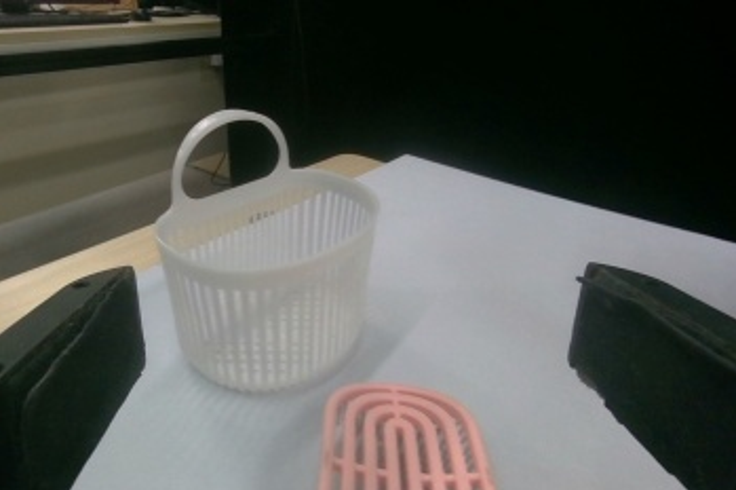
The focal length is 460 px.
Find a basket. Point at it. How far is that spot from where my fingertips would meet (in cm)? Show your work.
Where the fingertips would meet: pixel (349, 284), depth ≈ 11.4 cm
Basket: pixel (270, 286), depth ≈ 22.0 cm
Ahead = object depth - fingertip depth = 22.0 - 11.4 = 10.6 cm
Right of the fingertips ≈ -2.9 cm
Down from the fingertips ≈ 0.8 cm
Total distance = √(ahead² + right² + down²) = √(10.6² + (-2.9)² + 0.8²) = 11.0 cm
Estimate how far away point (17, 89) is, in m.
1.19
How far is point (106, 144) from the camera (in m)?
1.43
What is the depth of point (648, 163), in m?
0.73
